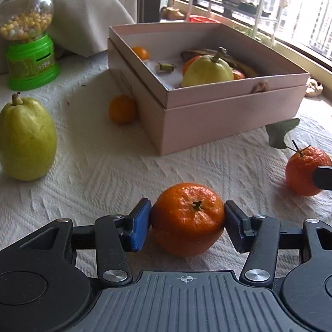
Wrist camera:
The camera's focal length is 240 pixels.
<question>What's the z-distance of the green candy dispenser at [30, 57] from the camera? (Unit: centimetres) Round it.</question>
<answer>About 26 centimetres</answer>
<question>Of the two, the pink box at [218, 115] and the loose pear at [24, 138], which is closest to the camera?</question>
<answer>The loose pear</answer>
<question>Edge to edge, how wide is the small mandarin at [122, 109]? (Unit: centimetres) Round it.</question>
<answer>About 3 centimetres</answer>
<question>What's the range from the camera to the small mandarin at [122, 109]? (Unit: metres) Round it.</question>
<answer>About 0.24 metres</answer>
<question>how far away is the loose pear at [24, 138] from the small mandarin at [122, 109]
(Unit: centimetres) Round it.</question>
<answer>About 11 centimetres</answer>
